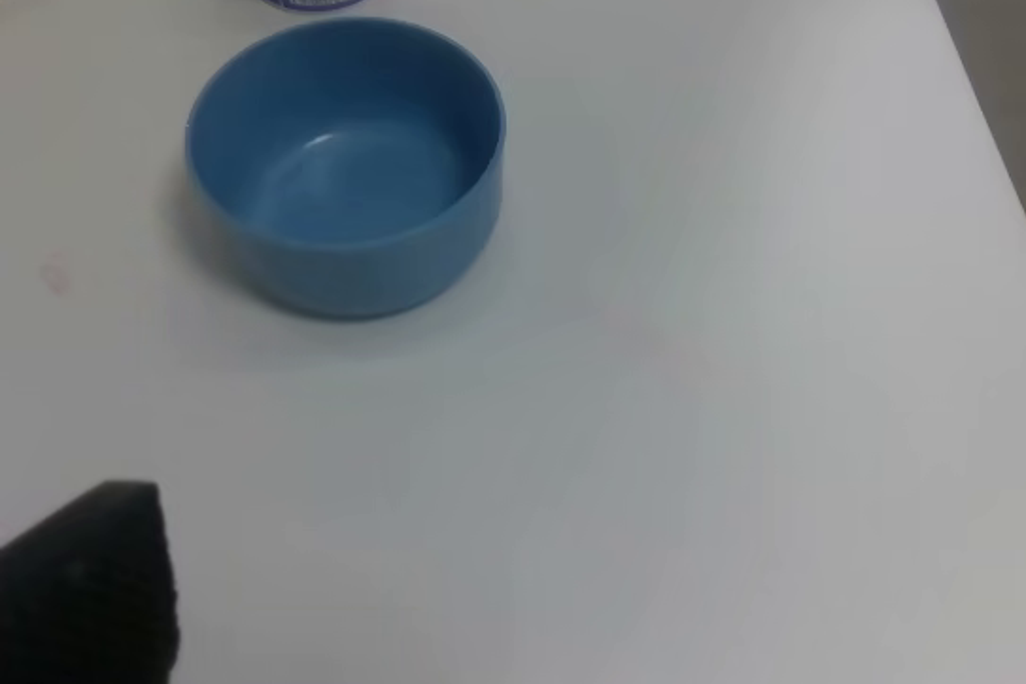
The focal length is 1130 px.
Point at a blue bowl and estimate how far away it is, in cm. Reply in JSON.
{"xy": [346, 140], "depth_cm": 48.0}
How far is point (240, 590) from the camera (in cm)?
37.2
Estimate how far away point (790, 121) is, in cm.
50.7
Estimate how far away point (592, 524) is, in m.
0.390
